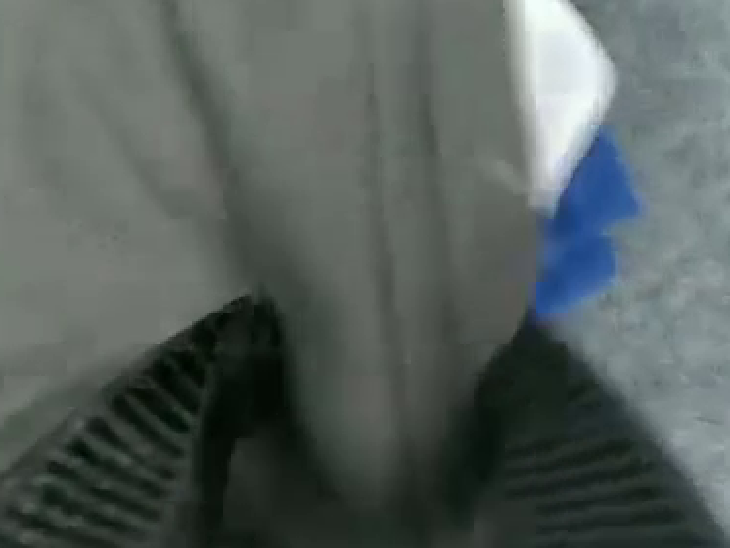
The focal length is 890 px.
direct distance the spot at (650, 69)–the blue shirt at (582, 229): 4.7 cm.
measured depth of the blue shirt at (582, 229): 21.3 cm.
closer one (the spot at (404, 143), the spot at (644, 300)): The spot at (404, 143).
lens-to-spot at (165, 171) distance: 16.4 cm.
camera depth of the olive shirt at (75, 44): 16.4 cm.
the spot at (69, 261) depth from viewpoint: 16.7 cm.
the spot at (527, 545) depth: 8.9 cm.
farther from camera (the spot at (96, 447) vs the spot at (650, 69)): The spot at (650, 69).
